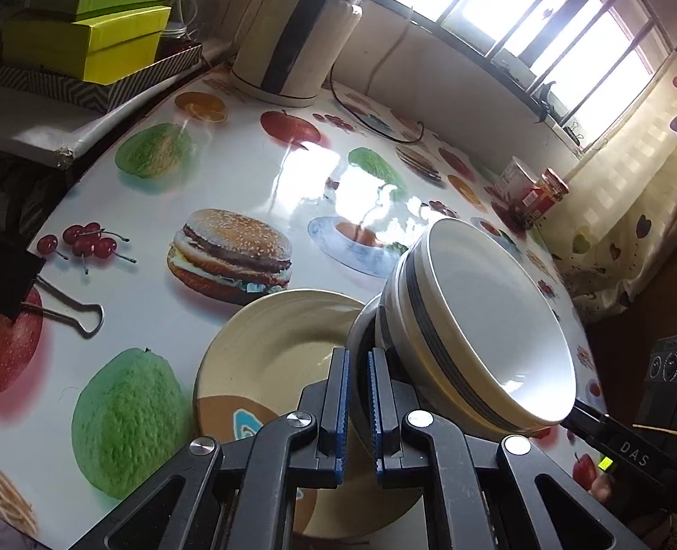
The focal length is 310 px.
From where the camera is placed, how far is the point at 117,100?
24.6cm

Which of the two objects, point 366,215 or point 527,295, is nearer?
point 527,295

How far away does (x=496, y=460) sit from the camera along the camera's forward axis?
0.062 meters

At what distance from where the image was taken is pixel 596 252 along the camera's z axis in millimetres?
627

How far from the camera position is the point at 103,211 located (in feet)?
0.616

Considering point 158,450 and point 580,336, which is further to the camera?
point 580,336

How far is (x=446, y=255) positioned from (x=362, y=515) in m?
0.141

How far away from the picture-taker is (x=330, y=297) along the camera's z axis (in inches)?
7.92

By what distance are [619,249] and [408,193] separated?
0.738 m

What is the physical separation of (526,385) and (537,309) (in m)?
0.049

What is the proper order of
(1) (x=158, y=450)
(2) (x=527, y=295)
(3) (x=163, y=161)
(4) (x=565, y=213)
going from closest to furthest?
(1) (x=158, y=450)
(2) (x=527, y=295)
(3) (x=163, y=161)
(4) (x=565, y=213)

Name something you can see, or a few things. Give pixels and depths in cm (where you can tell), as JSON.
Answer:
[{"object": "cream plate", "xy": [278, 344], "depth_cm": 17.7}, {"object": "electric kettle", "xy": [299, 33], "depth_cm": 26.6}, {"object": "binder clip", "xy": [64, 308]}]

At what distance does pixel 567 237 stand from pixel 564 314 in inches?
12.28

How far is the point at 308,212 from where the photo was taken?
28.9cm

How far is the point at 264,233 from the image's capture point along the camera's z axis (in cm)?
25.0

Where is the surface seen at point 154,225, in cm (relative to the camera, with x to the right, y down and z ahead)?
(-13.9, -3.7, 20.5)

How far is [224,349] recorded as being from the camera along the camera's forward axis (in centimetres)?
15.5

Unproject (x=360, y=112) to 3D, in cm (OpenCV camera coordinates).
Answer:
(3.7, -29.0, 50.7)
